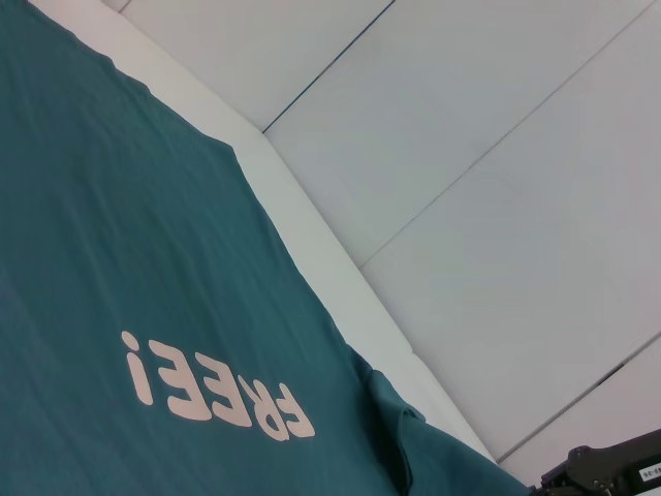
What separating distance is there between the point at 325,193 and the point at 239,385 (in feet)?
2.525

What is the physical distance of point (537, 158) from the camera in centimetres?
97.0

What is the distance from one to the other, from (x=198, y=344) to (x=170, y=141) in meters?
0.344

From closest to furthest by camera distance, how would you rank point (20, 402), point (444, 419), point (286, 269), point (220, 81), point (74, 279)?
point (20, 402) → point (74, 279) → point (286, 269) → point (444, 419) → point (220, 81)

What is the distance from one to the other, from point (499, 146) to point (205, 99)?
0.480 meters

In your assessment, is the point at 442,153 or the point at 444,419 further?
the point at 442,153

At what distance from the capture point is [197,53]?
1.068 meters

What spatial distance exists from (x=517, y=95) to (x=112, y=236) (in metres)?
0.773

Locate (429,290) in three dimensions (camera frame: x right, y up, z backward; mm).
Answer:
(169, -62, -1008)

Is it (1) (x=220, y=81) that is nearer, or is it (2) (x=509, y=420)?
(2) (x=509, y=420)

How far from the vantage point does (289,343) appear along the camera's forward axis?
0.548 metres

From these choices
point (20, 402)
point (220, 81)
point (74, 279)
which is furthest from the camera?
point (220, 81)

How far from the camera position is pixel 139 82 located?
0.741 metres

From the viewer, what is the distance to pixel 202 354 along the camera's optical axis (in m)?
0.409

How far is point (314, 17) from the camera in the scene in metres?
1.126

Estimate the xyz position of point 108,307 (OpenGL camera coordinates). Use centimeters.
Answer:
(-12.2, -3.1, -36.0)

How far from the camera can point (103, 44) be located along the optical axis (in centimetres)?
76.7

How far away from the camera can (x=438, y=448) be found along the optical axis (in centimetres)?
54.9

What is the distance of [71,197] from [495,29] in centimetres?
84.1

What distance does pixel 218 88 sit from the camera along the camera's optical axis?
3.726 feet

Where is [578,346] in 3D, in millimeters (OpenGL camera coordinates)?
(352, -130, -876)

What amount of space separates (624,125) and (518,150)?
0.149 m
